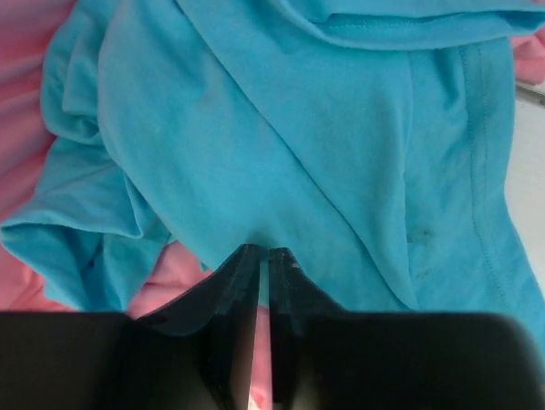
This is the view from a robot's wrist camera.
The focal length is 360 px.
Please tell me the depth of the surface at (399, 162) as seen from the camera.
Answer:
Estimated at 14.7 centimeters.
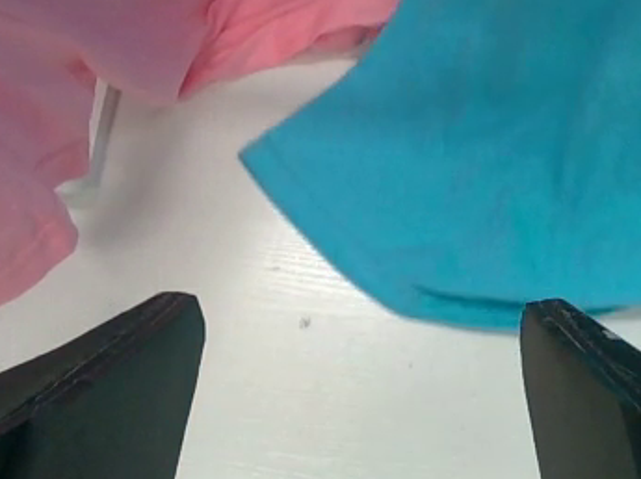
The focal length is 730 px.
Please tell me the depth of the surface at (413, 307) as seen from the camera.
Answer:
Estimated at 48.1 centimeters.
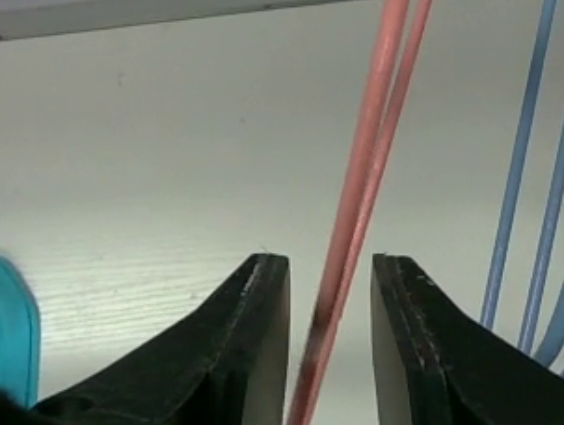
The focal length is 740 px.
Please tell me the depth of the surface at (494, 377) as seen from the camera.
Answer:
Estimated at 8.1 centimeters.
